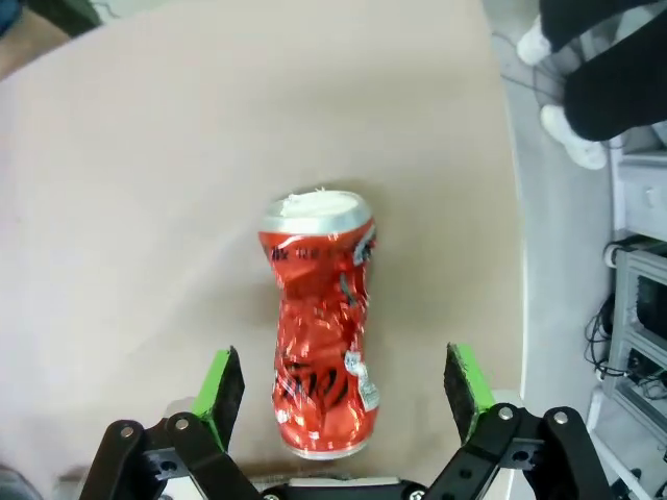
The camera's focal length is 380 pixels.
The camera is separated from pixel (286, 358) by 16.8 centimetres.
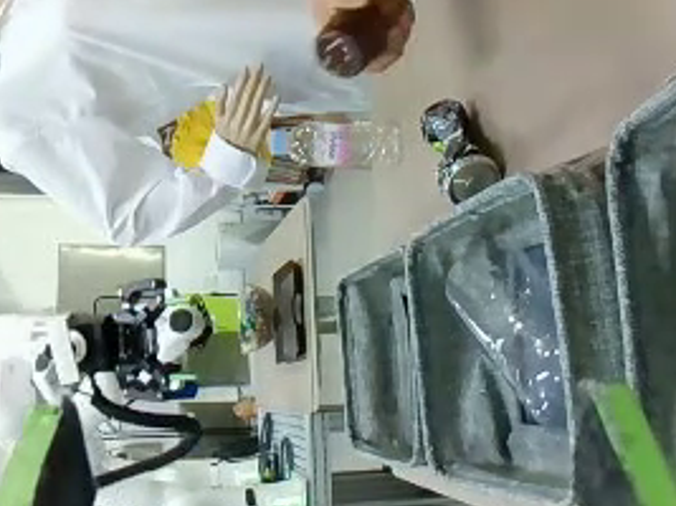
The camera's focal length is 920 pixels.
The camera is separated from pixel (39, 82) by 124.5 centimetres.
